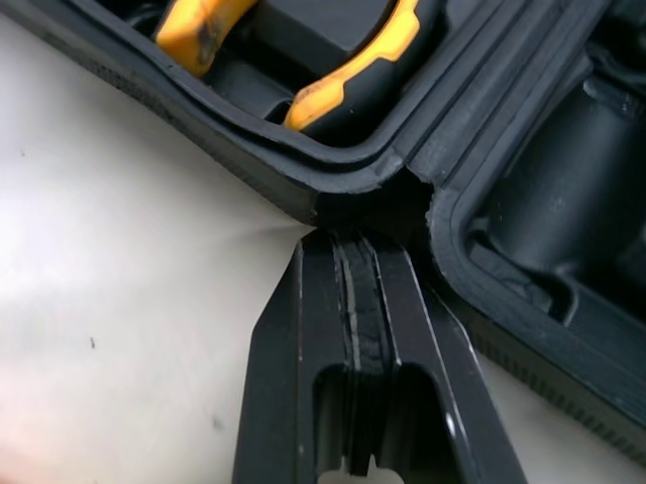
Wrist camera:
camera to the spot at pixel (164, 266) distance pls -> 9.9 cm.
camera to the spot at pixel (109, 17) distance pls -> 8.2 cm.
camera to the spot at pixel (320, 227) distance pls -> 8.1 cm.
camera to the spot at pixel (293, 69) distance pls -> 10.0 cm.
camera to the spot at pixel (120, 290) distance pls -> 9.6 cm.
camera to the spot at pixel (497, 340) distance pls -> 6.8 cm.
